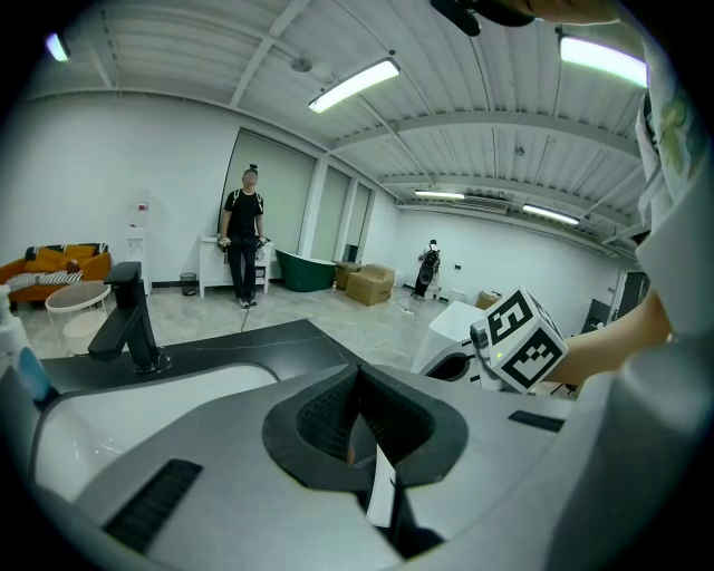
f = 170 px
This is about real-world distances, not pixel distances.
(1) Can you estimate how far the point at 413,274 is from the point at 267,139?
Solution: 476 centimetres
(2) How far is the point at 262,239 from me, looking through this camera?
Solution: 217 centimetres
(3) Is the point at 318,305 farther from the camera than the point at 413,274, or is it the other way around?
Solution: the point at 413,274
(4) Roughly how far is the point at 312,252 from the point at 504,351 in the actual scene?
Solution: 381 centimetres
(5) Does the gap between the lens and the point at 504,351 exceed 20 centimetres? (yes/no)
Solution: no
